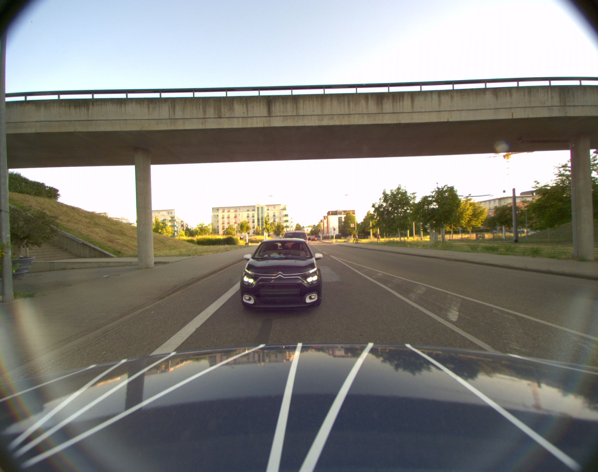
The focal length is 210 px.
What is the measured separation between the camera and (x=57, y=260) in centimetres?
1296

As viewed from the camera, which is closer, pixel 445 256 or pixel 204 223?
pixel 445 256

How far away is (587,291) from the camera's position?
5.78 meters

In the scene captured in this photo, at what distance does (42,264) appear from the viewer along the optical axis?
36.7 feet

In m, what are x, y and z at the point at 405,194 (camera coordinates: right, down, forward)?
(12.91, -5.43, 25.89)

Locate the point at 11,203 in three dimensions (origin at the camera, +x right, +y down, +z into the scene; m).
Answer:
(-21.09, -2.51, 15.33)

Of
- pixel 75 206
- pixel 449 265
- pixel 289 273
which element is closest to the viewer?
pixel 289 273

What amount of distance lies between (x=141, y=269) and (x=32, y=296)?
3653 millimetres

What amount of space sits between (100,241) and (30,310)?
48.4ft

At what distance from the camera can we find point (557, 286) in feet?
20.7

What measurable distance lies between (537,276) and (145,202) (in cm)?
1646

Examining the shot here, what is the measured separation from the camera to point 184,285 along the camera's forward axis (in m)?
6.83

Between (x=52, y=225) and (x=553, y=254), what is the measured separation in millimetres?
26580

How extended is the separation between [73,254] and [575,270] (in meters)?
27.0

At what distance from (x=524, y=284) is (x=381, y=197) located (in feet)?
73.8

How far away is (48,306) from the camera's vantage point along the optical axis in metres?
5.05

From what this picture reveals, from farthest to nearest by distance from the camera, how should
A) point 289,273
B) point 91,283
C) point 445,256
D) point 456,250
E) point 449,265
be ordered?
point 456,250 > point 445,256 > point 449,265 > point 91,283 > point 289,273

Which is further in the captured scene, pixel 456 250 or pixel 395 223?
pixel 395 223

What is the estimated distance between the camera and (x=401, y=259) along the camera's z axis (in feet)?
45.4

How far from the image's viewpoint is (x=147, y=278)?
788 cm

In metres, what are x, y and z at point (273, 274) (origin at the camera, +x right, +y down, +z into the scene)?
(-0.52, 0.71, 4.11)

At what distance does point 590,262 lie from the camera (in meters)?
9.73

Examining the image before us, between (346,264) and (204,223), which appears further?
(204,223)
